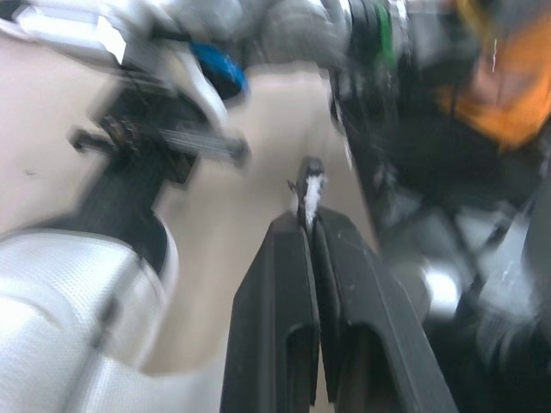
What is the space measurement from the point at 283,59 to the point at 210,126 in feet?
0.31

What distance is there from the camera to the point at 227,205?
0.22 m

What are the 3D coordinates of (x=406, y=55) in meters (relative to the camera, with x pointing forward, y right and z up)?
(0.269, 0.103, 0.119)

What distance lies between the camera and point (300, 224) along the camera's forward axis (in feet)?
0.26

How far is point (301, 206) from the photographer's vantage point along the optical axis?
83 millimetres

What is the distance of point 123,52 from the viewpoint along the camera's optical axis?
12.7 centimetres

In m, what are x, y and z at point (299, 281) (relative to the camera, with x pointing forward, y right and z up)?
(0.063, 0.004, -0.014)

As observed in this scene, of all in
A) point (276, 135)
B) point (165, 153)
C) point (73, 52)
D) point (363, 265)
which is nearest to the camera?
point (363, 265)

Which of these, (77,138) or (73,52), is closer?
(73,52)

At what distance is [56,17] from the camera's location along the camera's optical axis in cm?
11.9

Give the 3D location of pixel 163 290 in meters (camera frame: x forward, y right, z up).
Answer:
(0.160, -0.054, -0.040)

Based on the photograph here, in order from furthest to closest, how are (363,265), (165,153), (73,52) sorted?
(165,153) → (73,52) → (363,265)

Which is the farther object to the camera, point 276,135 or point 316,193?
point 276,135

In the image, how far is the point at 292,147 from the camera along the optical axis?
29.0 centimetres

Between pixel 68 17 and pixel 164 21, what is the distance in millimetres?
37

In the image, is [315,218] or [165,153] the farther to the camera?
[165,153]

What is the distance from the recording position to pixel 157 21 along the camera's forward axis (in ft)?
0.46

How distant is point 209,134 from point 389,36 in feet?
0.58

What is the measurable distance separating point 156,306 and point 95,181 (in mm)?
67

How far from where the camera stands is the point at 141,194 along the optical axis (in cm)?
16.6

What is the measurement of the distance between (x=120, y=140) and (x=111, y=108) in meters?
0.01

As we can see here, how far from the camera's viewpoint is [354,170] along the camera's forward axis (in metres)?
0.29

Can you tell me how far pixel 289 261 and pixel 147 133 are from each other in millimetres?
120
